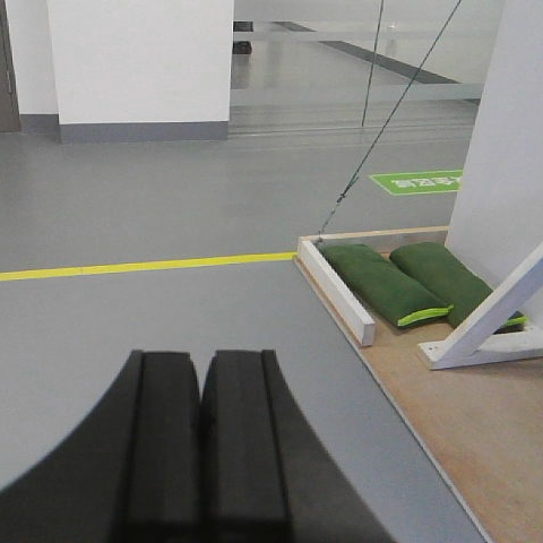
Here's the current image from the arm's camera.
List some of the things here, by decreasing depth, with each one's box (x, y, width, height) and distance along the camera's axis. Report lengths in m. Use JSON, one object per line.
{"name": "white partition panel", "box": [48, 0, 185, 124], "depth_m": 2.940}
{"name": "green sandbag", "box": [389, 242, 138, 86], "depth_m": 1.763}
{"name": "green sandbag", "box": [321, 244, 129, 84], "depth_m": 1.595}
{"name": "white wooden frame", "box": [296, 226, 152, 121], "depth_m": 1.584}

